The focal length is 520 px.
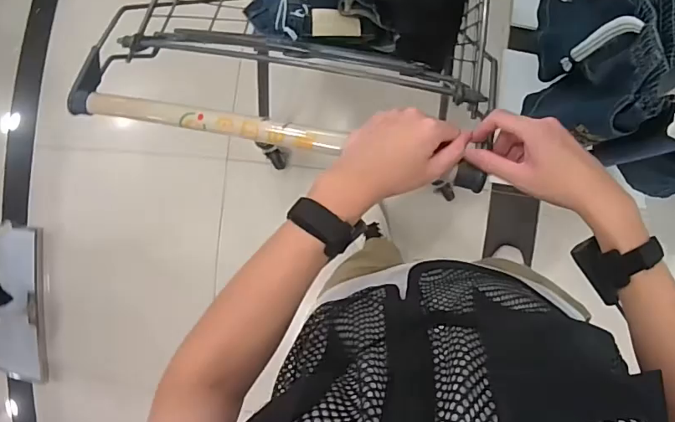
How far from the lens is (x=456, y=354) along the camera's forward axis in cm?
32.5

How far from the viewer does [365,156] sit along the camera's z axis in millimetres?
490

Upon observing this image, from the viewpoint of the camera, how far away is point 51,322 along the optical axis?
1.580m

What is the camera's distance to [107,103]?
56.9 cm

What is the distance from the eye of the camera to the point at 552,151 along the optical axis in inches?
17.12

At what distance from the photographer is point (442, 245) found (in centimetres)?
139.8

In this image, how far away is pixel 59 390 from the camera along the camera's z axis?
63.45 inches

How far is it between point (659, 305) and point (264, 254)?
1.164 ft

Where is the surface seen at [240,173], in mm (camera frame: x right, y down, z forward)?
(-286, -113, 1498)

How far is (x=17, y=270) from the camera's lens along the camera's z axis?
4.810 feet

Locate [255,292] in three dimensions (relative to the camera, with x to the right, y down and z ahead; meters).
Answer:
(-0.071, 0.069, 0.439)

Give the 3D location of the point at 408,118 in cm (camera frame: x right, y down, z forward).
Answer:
(6.8, -9.0, 49.3)

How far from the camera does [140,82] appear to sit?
1333 millimetres
